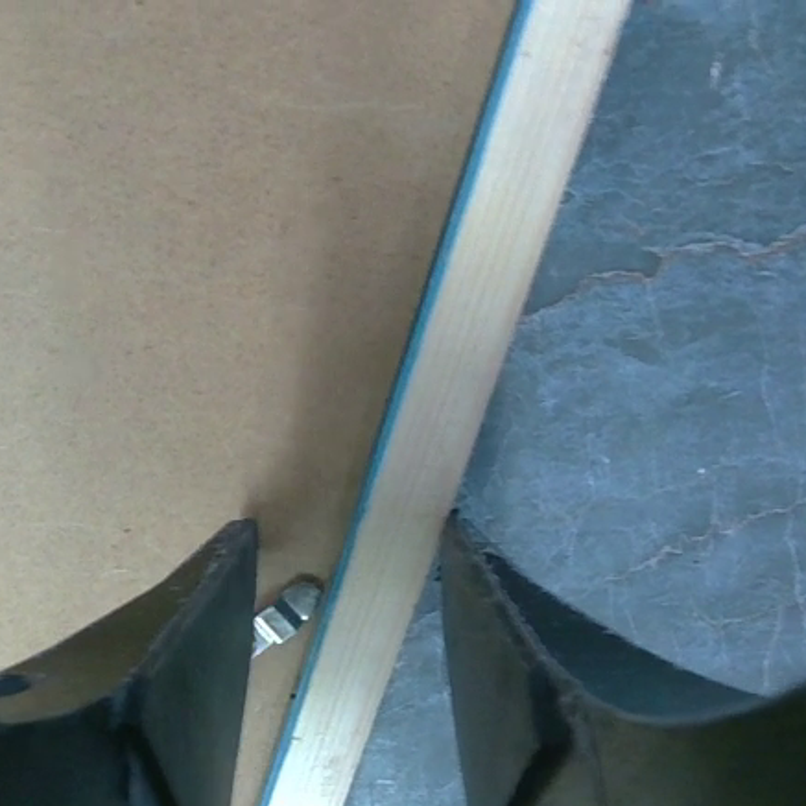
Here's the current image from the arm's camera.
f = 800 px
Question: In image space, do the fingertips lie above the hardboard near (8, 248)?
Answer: No

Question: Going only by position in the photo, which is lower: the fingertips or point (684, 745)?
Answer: Point (684, 745)

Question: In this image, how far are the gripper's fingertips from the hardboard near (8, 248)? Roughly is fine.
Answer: Approximately 0.08 meters

